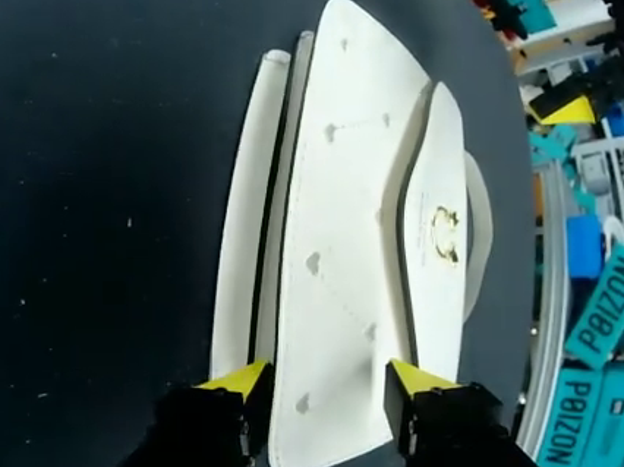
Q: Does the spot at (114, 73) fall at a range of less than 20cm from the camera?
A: yes
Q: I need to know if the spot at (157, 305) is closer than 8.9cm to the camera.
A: no
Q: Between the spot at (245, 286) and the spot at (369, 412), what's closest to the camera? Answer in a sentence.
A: The spot at (369, 412) is closer.
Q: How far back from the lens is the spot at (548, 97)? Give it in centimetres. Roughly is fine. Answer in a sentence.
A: It's 13cm away.
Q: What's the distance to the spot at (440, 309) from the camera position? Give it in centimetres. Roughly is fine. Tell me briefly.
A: Maybe 14cm.
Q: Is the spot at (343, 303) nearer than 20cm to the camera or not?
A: yes
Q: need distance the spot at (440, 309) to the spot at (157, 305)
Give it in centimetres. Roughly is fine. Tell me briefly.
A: approx 13cm
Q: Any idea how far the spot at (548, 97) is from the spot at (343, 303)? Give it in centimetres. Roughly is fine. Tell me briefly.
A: Around 17cm, point to point.
